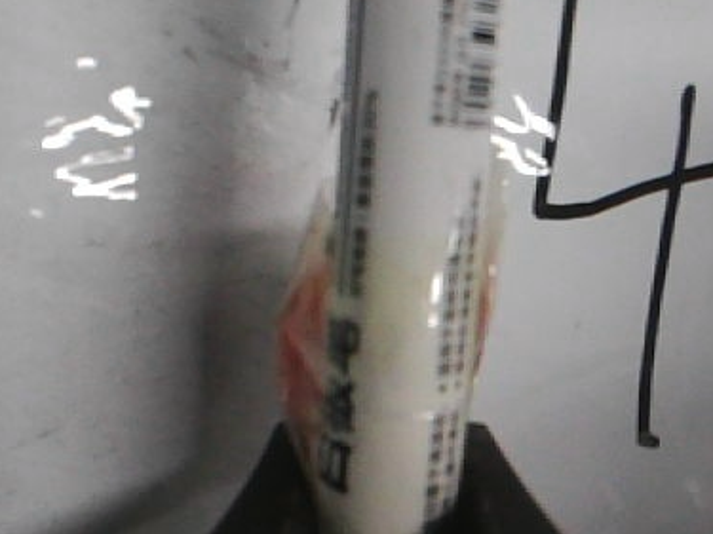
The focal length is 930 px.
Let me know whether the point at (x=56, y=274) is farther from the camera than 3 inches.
yes
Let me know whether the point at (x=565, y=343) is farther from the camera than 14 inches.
no
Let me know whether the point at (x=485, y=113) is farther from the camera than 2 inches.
yes
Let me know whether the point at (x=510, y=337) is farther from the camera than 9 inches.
no
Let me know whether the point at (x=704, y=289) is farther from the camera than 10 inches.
no
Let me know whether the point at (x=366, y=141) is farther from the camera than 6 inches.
no
